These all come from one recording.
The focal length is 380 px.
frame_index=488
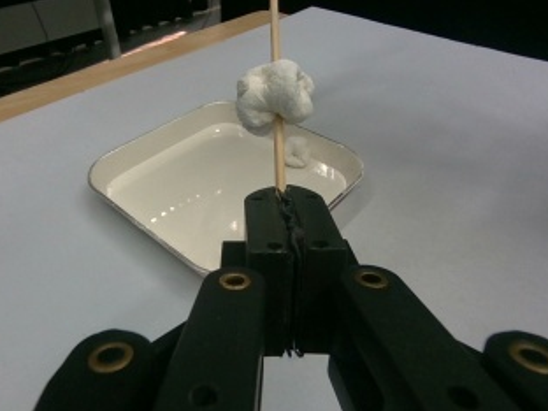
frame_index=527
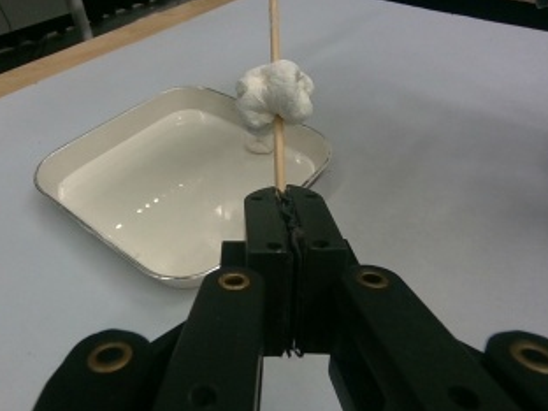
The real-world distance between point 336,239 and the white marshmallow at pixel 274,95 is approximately 8.6cm.
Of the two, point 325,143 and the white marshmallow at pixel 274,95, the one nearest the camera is the white marshmallow at pixel 274,95.
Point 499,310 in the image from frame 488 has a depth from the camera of 21.1cm.
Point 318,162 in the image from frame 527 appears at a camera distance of 25.7cm.
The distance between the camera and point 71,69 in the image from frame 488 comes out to 178.8cm.
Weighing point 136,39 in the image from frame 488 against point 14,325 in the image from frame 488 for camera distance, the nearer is point 14,325 in the image from frame 488.
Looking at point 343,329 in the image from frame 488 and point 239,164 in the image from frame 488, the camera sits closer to point 343,329 in the image from frame 488.
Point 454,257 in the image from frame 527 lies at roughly 21.6cm from the camera.
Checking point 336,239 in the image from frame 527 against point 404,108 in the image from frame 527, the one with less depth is point 336,239 in the image from frame 527.
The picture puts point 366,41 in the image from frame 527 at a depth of 42.1cm.
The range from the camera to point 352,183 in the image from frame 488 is 26.0cm.
